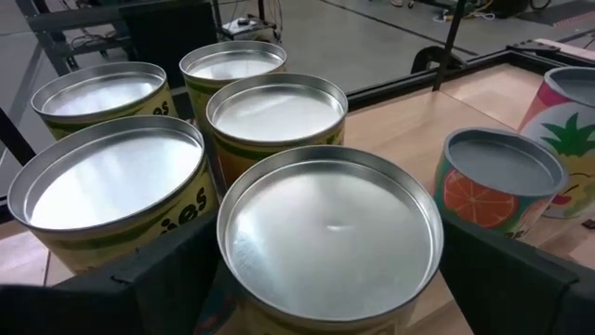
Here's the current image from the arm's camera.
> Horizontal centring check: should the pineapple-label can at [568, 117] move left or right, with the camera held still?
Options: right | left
left
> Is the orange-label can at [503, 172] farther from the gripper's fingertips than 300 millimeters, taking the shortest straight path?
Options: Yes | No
No
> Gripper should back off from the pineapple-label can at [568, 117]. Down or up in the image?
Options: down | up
down
